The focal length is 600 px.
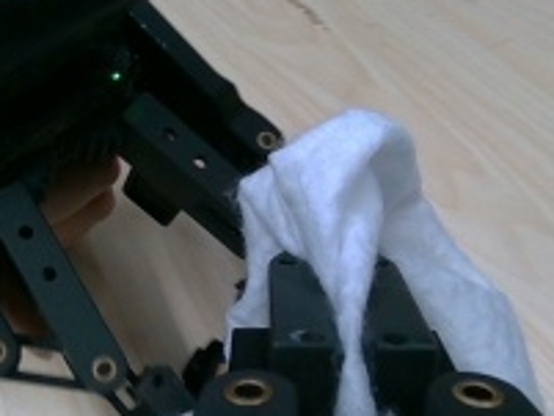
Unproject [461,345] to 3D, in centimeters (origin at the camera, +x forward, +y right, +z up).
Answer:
(9.3, 2.9, -2.2)

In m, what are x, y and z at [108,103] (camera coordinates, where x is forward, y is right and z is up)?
(0.142, -0.039, 0.024)

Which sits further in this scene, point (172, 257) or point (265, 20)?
point (265, 20)

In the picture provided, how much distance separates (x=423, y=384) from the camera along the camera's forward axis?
7.4 centimetres

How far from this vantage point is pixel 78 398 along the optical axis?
7.38 inches

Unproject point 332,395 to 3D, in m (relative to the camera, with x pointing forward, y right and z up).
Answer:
(0.075, 0.007, -0.024)

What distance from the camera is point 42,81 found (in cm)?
13.4

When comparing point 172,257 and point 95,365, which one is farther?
point 172,257

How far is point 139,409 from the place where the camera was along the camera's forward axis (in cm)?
12.8

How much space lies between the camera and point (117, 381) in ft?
0.411

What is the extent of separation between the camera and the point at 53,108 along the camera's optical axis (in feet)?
0.438

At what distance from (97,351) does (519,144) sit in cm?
20.1

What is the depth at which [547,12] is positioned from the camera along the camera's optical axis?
1.071ft

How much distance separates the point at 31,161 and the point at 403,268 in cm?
8.7

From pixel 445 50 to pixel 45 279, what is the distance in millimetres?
244

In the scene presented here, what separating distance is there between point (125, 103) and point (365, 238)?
79mm

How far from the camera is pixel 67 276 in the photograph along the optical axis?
0.413ft

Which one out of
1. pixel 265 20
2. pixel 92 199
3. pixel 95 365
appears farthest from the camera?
pixel 265 20

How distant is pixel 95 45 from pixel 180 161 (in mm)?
33

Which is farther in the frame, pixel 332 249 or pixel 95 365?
pixel 95 365

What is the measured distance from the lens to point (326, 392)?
2.92 inches

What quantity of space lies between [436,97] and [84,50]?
0.187 metres

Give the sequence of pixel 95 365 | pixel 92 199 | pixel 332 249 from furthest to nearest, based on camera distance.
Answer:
pixel 92 199
pixel 95 365
pixel 332 249
